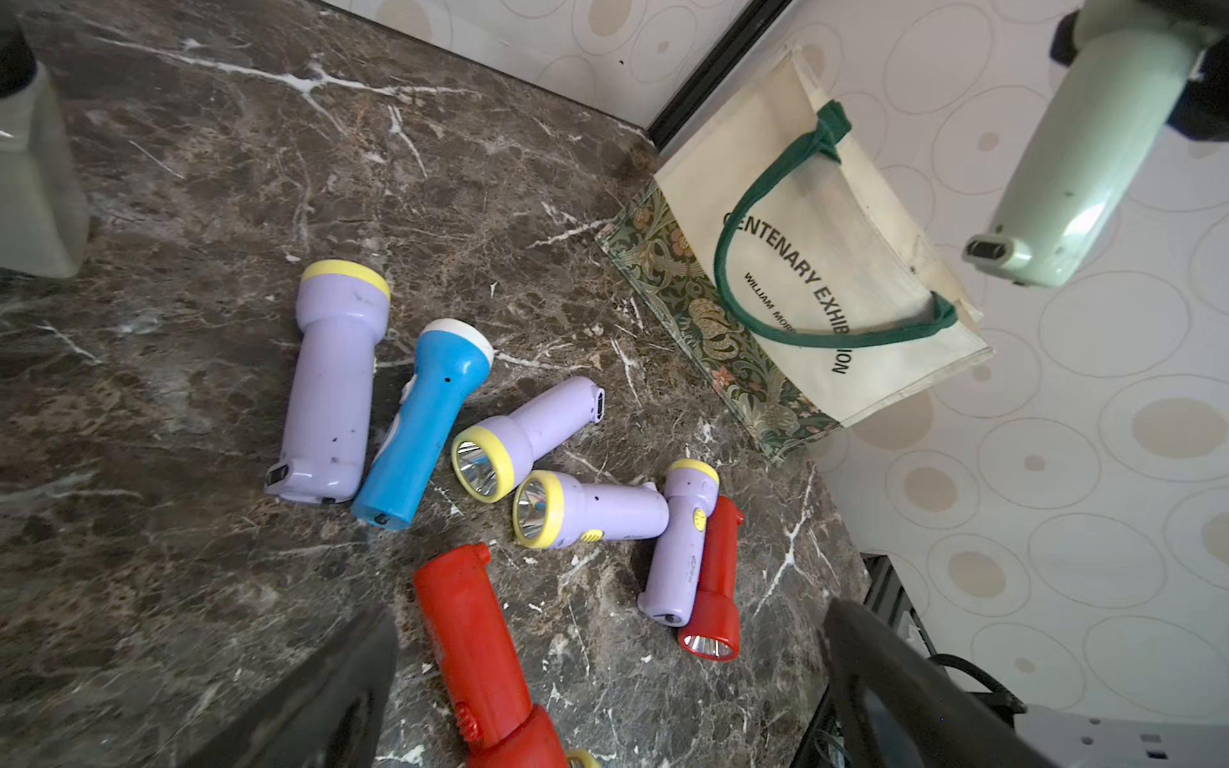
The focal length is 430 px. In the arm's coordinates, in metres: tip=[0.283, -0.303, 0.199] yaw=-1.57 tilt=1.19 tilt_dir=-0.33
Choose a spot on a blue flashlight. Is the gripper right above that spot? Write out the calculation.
Blue flashlight: at (454, 353)
Spot straight below the gripper: (375, 667)
Offset right in the picture ≈ -0.011 m (measured parallel to the ground, though from here the point appears right of the landing spot)
Offset up in the picture ≈ 0.149 m
Picture right, in the arm's axes = (cos(yaw), sin(yaw)) = (cos(-1.57), sin(-1.57)) = (0.001, -1.000)
Picture up, in the arm's axes = (-sin(yaw), cos(yaw)) = (1.000, 0.001)
Move = offset right * picture right + offset up * picture up = -0.011 * (0.001, -1.000) + 0.149 * (1.000, 0.001) = (0.149, 0.011) m
New position = tip + move = (0.283, -0.303) + (0.149, 0.011) = (0.432, -0.292) m
Distance to move = sqrt(0.149^2 + 0.011^2) = 0.149 m
Lined up (within 0.02 m)? 0.149 >= 0.02, so no
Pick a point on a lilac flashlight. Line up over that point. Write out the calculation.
Lilac flashlight: at (667, 598)
Spot straight below the gripper: (375, 667)
Offset right in the picture ≈ 0.176 m
Offset up in the picture ≈ 0.043 m
Picture right, in the arm's axes = (cos(yaw), sin(yaw)) = (cos(-1.57), sin(-1.57)) = (0.001, -1.000)
Picture up, in the arm's axes = (-sin(yaw), cos(yaw)) = (1.000, 0.001)
Move = offset right * picture right + offset up * picture up = 0.176 * (0.001, -1.000) + 0.043 * (1.000, 0.001) = (0.043, -0.176) m
New position = tip + move = (0.283, -0.303) + (0.043, -0.176) = (0.326, -0.479) m
Distance to move = sqrt(0.043^2 + (-0.176)^2) = 0.181 m
Lined up already (within 0.02 m)? 0.181 >= 0.02, so no
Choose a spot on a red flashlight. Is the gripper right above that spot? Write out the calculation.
Red flashlight: at (710, 633)
Spot straight below the gripper: (375, 667)
Offset right in the picture ≈ 0.210 m
Offset up in the picture ≈ 0.024 m
Picture right, in the arm's axes = (cos(yaw), sin(yaw)) = (cos(-1.57), sin(-1.57)) = (0.001, -1.000)
Picture up, in the arm's axes = (-sin(yaw), cos(yaw)) = (1.000, 0.001)
Move = offset right * picture right + offset up * picture up = 0.210 * (0.001, -1.000) + 0.024 * (1.000, 0.001) = (0.024, -0.210) m
New position = tip + move = (0.283, -0.303) + (0.024, -0.210) = (0.307, -0.513) m
Distance to move = sqrt(0.024^2 + (-0.210)^2) = 0.211 m
Lined up (within 0.02 m)? 0.211 >= 0.02, so no
